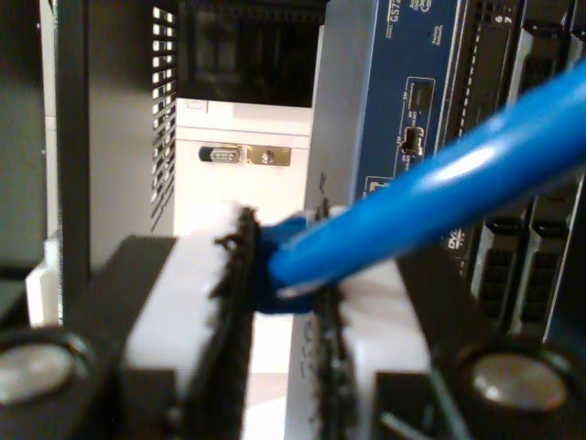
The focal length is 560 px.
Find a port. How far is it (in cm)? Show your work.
Position in the image: (412, 147)
Opposite edges: (411, 155), (414, 127)
Size in pixels = √((414 - 411)² + (155 - 127)²) = 28 px
True size ≈ 1.6 cm
Depth = focal length · true size / size in pixels = 560 · 1.6 / 28 = 32.0 cm
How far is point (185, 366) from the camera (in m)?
0.063
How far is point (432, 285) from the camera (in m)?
0.080
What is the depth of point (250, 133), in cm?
279.2
